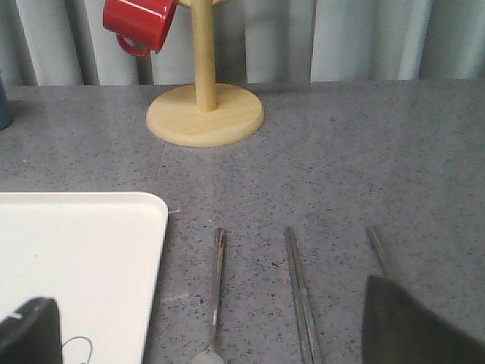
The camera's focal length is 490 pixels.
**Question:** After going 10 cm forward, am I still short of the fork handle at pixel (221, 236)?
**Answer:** Yes

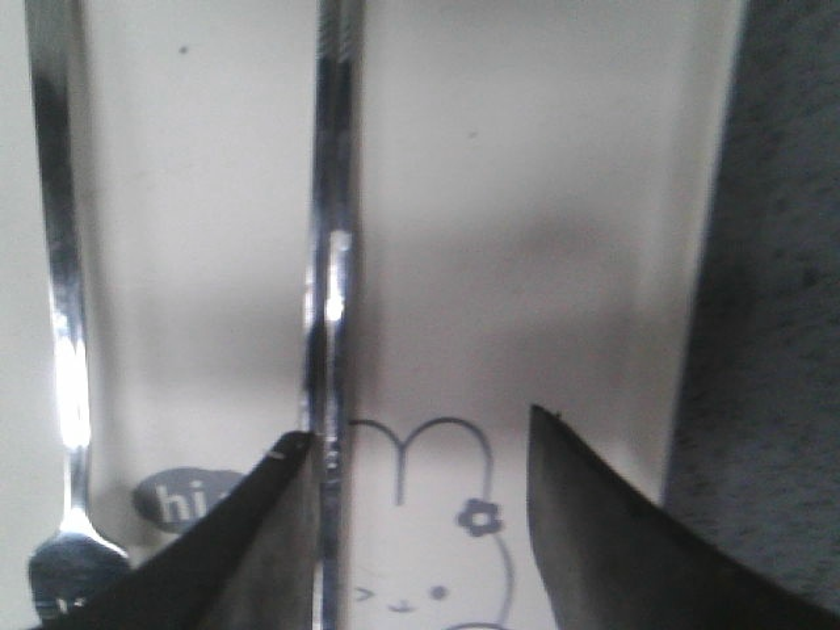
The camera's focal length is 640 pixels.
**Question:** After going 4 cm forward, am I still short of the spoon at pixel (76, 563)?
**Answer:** No

